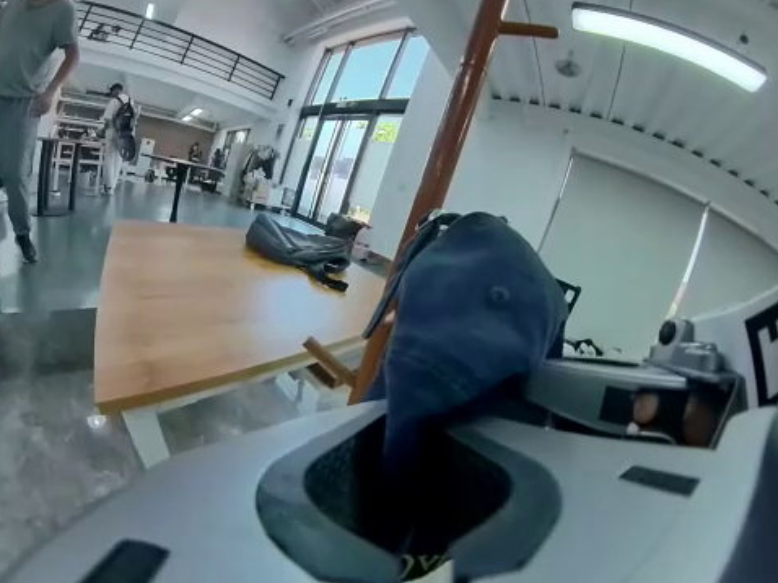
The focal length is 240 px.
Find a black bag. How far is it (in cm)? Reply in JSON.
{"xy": [321, 256], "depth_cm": 97.6}
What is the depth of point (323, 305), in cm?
68.3
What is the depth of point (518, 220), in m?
2.70
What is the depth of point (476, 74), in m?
0.21
